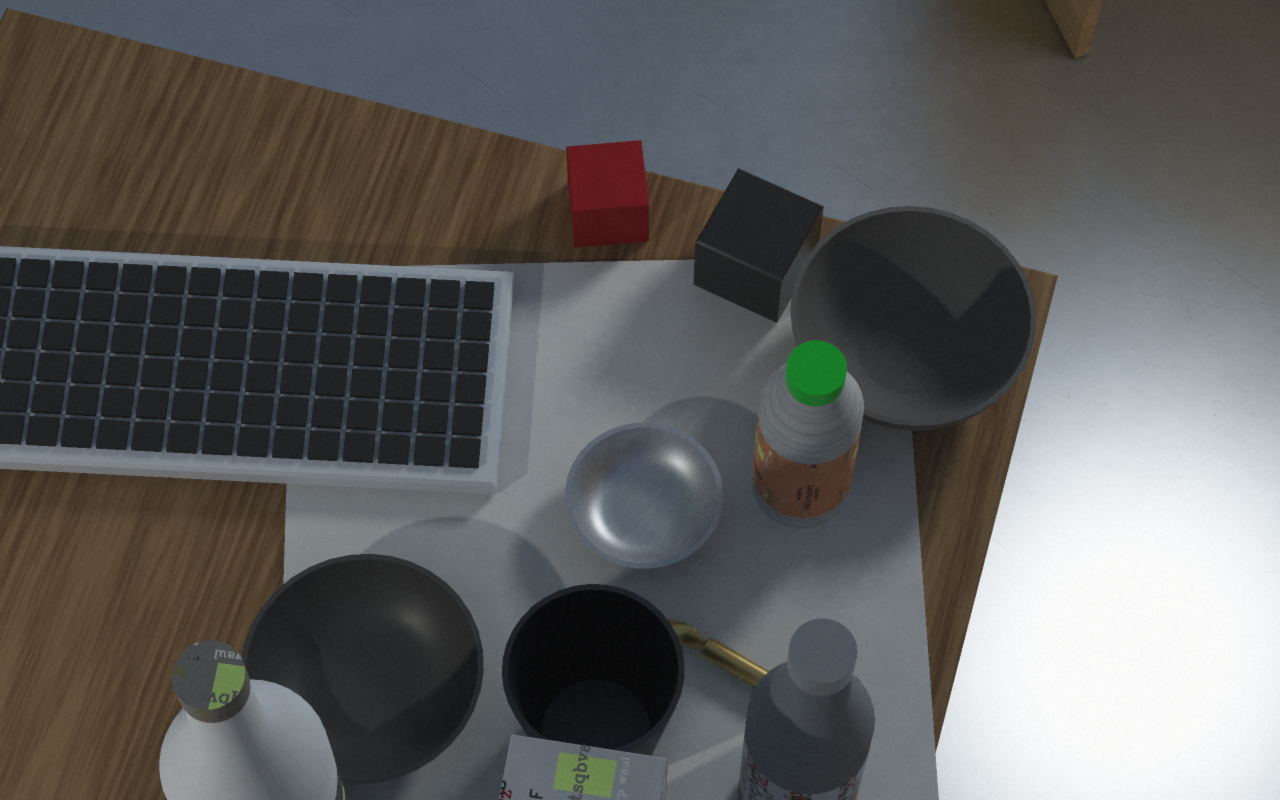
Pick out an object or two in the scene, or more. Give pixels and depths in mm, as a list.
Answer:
- bowl [372,660]: 1444 mm

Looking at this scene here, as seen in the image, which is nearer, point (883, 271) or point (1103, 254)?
point (883, 271)

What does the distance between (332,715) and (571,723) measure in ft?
0.41

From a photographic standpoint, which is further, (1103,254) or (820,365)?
(1103,254)

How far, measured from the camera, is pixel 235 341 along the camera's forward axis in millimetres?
1508

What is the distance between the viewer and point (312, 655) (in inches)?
56.90

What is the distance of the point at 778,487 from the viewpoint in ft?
4.73

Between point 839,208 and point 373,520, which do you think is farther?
point 839,208

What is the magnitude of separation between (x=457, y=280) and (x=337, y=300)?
6.7 cm

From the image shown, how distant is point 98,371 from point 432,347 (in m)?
0.18

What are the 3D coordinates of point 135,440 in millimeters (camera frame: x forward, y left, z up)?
(1483, 271, -22)

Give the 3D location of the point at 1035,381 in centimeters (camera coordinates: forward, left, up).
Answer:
(256.8, -36.8, 1.7)

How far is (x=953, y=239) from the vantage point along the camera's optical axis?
59.63 inches

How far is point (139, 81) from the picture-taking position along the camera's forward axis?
1.60 metres

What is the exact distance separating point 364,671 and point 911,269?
0.38 meters

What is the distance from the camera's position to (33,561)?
1475mm

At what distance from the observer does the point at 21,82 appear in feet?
5.25

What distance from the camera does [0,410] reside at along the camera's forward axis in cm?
149.2
